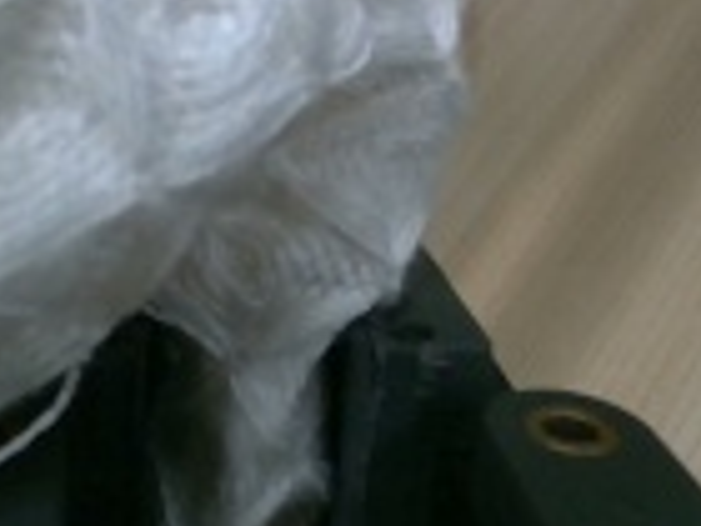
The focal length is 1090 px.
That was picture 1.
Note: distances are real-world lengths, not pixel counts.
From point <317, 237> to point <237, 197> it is 0.8cm.
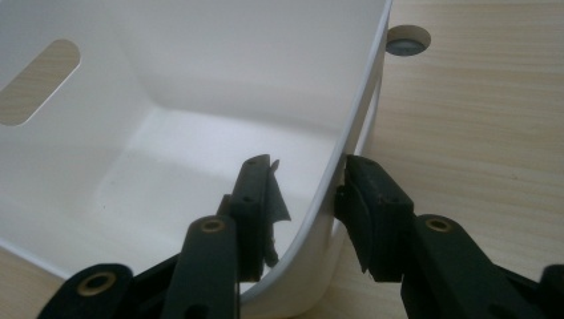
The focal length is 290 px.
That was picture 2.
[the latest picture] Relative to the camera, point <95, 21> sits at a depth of 25.0cm.
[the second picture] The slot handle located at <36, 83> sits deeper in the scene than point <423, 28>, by 10.7cm.
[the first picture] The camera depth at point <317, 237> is 7.9cm.
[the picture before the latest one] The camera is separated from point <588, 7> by 22.9cm.
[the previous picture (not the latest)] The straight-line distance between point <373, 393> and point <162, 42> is 3.0cm.
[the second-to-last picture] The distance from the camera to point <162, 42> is 6.5cm.
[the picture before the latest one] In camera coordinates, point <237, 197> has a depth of 7.3cm.
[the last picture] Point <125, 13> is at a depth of 25.5cm.
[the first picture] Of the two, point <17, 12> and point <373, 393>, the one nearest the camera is point <17, 12>.
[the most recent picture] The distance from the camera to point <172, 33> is 25.5cm.
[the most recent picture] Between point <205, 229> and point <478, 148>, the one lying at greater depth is point <478, 148>.
